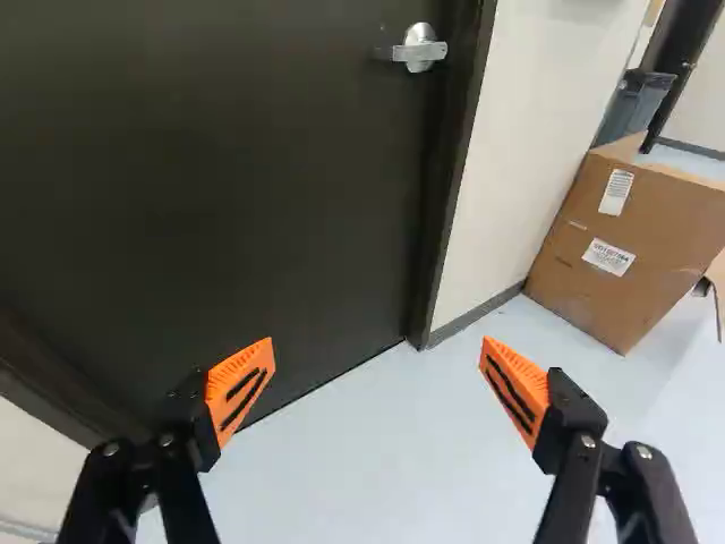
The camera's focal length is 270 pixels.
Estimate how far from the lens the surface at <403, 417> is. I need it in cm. The depth is 94.6cm.
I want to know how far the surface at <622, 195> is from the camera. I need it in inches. Estimated at 37.6in.
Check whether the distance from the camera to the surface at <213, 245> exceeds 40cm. Yes.
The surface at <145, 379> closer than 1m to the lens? Yes.
